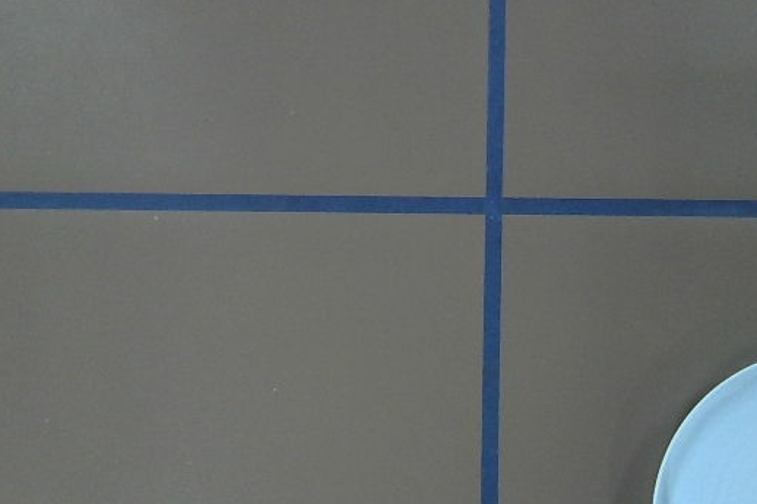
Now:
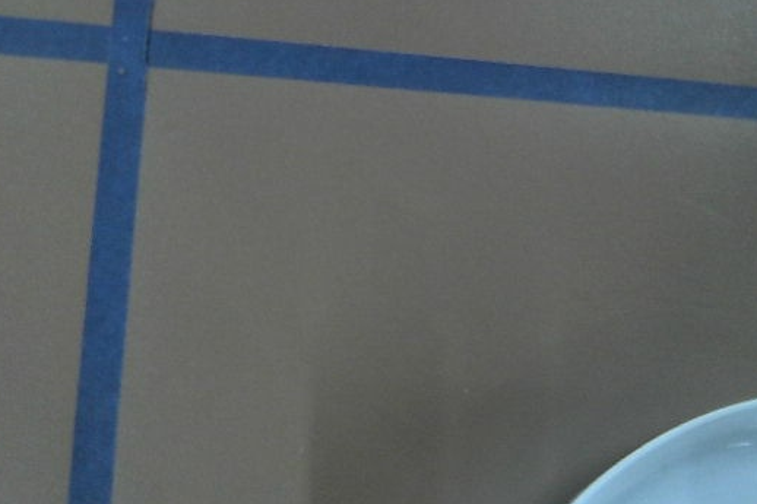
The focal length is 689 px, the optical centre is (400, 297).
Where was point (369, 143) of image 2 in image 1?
[548, 277]
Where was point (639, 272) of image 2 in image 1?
[679, 324]
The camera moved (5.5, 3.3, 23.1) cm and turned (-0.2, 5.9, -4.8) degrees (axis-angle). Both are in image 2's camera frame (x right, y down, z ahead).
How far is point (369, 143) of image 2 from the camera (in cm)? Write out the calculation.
Match in image 1: (548, 277)
Lens distortion: small
With the camera's turn undone = (548, 277) rotated by (0.2, -5.9, 4.8) degrees = (476, 284)
Shift in y = 284 − 143 = 141 px
Pixels from centre = 284 − 297 = -13 px
Depth = (focal length × move down − pixels from centre × move ahead) ÷ shift = (689 × 3.3 − (-13) × 23.1) ÷ 141 = (2273.7 − (-300.3)) ÷ 141 = 2574 ÷ 141 = 18.3 cm
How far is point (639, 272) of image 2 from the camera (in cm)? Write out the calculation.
Match in image 1: (679, 324)
Lens distortion: small
With the camera's turn undone = (679, 324) rotated by (0.2, -5.9, 4.8) degrees = (597, 340)
Shift in y = 340 − 272 = 68 px
Pixels from centre = 340 − 297 = 43 px
Depth = (focal length × move down − pixels from centre × move ahead) ÷ shift = (689 × 3.3 − 43 × 23.1) ÷ 68 = (2273.7 − 993.3) ÷ 68 = 1280.4 ÷ 68 = 18.8 cm
